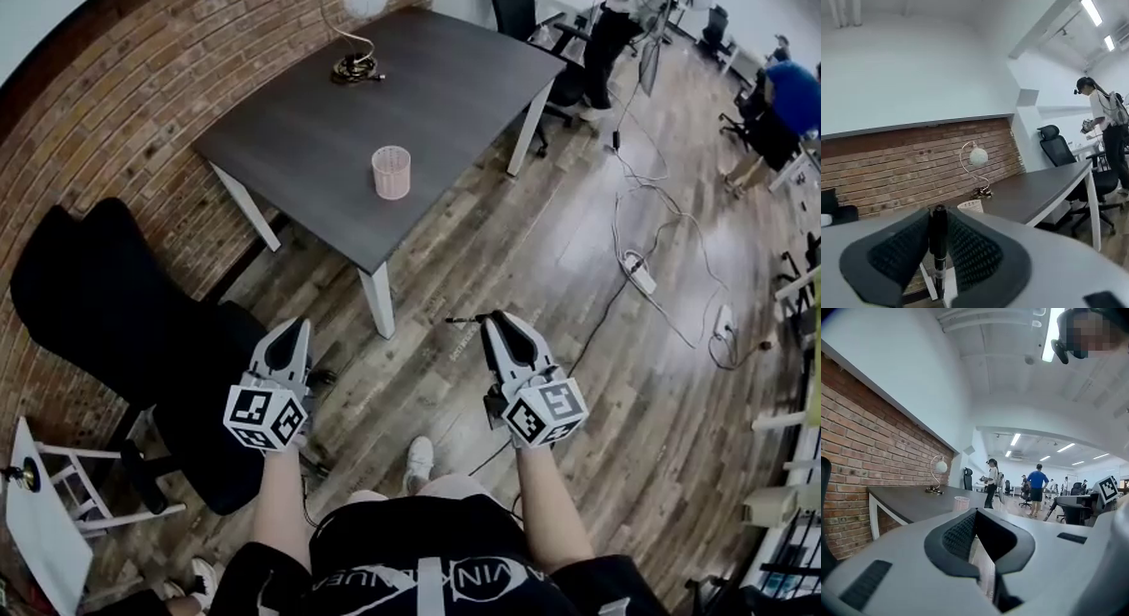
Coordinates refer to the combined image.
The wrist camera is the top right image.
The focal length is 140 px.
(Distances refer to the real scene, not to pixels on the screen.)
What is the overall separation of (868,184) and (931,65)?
1.308 metres

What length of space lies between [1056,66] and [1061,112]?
1.469 metres

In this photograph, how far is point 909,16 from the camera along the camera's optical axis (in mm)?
1354

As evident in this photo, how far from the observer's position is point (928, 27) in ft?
4.815

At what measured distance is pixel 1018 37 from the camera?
1.452m

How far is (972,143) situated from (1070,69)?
4563 millimetres

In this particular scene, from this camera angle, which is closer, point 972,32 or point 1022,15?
point 1022,15

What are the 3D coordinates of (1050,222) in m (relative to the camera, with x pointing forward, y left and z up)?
(1.581, -0.884, -0.789)

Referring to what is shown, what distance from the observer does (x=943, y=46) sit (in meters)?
1.475

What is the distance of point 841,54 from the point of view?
0.823 m

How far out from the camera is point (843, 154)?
0.842 metres

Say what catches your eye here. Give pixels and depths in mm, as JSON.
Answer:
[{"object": "marker", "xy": [936, 242], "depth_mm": 106}]

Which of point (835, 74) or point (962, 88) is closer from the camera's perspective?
point (835, 74)

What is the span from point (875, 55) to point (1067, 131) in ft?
10.757

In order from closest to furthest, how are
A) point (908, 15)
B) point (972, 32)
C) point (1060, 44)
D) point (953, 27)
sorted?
point (908, 15)
point (953, 27)
point (972, 32)
point (1060, 44)

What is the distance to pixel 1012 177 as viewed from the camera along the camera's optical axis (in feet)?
4.793

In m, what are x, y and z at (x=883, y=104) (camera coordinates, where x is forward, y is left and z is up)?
(0.972, 0.726, 0.392)

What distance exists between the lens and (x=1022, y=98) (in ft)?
5.500
